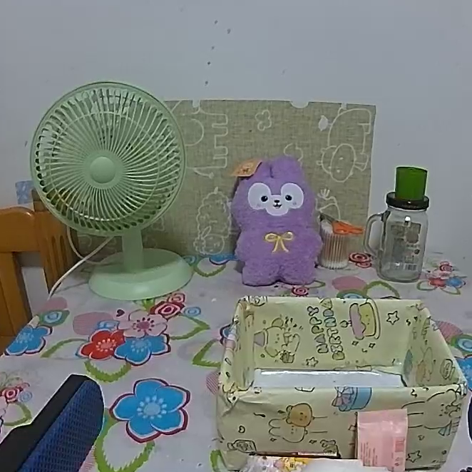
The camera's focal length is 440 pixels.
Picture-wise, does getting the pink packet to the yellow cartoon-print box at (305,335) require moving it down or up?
Up.
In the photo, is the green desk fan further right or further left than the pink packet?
Left.
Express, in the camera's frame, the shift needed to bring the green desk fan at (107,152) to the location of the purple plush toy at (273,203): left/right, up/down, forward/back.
Right: 20.2 cm, down: 4.7 cm, forward: 18.7 cm.
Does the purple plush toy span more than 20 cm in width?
No.
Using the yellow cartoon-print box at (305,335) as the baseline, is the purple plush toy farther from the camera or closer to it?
Farther.
